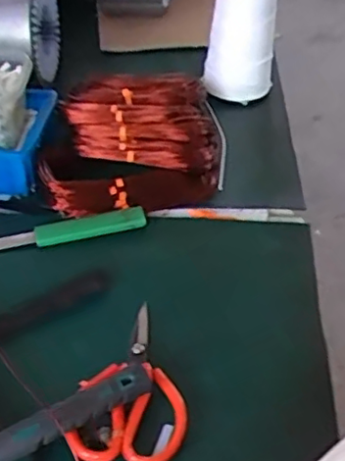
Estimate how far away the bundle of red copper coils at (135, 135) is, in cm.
74.2
